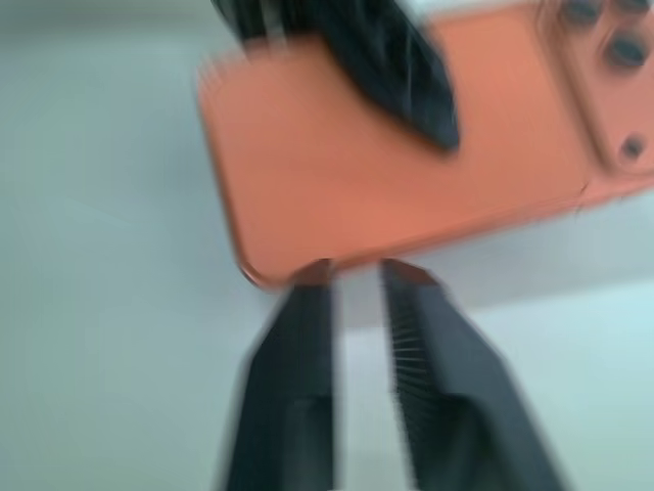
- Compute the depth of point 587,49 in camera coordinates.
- 12.6 cm or so.
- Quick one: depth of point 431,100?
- Maybe 11.8 cm.
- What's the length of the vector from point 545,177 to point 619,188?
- It's about 2.4 cm.
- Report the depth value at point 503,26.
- The depth is 13.1 cm.
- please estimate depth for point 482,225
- Approximately 12.1 cm.
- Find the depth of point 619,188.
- Point 619,188 sits about 12.3 cm away.
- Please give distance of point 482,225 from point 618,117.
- approx 5.5 cm
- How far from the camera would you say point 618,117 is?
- I'd say 12.3 cm.
